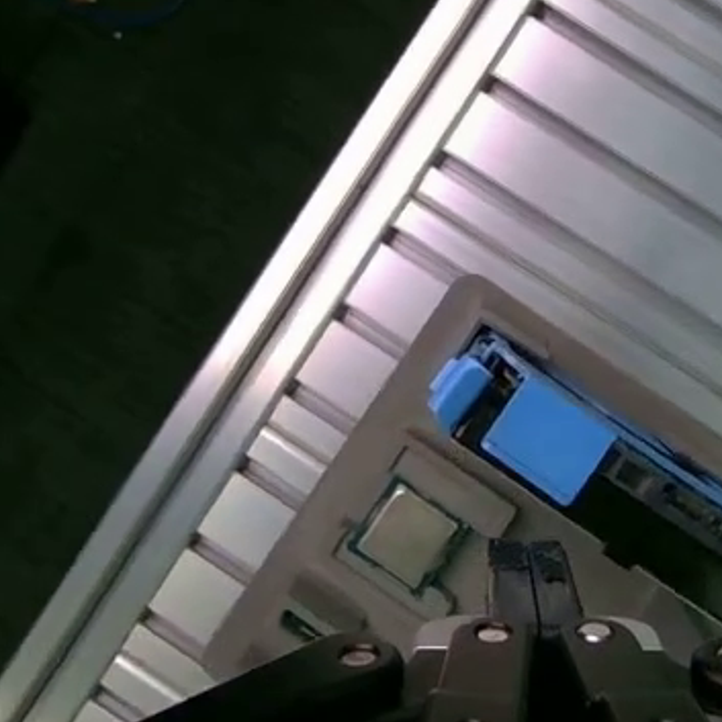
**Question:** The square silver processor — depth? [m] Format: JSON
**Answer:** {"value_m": 0.331}

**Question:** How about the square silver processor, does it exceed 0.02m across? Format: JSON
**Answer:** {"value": true}

